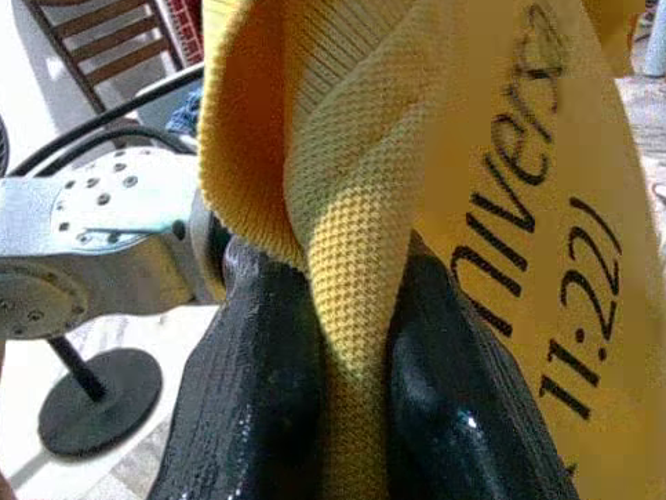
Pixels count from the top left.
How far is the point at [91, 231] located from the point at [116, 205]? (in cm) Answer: I get 1.3 cm.
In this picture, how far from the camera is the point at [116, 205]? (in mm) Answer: Roughly 208 mm from the viewpoint.
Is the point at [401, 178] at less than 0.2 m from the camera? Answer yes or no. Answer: yes
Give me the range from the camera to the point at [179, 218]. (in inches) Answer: It's 8.0 in away.
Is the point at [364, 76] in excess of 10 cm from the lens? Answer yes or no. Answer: no
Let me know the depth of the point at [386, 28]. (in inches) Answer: Its depth is about 2.8 in.
